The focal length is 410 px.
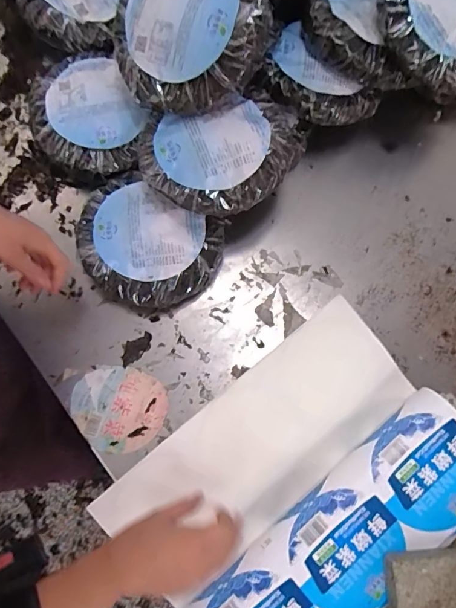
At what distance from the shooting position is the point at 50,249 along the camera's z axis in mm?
489

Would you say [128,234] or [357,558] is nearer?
[357,558]

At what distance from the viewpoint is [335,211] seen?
2.132ft

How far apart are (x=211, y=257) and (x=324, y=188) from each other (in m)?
0.224

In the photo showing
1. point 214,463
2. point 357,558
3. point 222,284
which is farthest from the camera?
point 222,284

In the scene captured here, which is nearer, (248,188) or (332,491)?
(332,491)

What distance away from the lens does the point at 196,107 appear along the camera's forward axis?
556 millimetres

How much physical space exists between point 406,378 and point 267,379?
0.640 feet

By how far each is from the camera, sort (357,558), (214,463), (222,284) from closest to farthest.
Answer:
(357,558) → (214,463) → (222,284)

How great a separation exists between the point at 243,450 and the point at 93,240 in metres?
0.351

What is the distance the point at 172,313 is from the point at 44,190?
0.276m

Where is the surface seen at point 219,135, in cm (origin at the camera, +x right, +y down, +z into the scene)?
(-1.1, -21.8, 55.3)

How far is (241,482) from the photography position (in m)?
0.533

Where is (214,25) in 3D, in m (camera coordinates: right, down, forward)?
(-0.015, -0.330, 0.516)

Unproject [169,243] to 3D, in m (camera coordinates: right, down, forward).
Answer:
(-0.080, -0.081, 0.579)

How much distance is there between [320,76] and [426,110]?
0.702 feet

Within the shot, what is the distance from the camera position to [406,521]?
1.554 ft

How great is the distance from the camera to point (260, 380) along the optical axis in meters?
0.572

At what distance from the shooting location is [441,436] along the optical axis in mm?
496

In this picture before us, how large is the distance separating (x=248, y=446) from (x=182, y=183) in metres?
0.362

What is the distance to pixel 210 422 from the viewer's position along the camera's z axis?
559 mm

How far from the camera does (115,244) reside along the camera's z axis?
57.2 centimetres
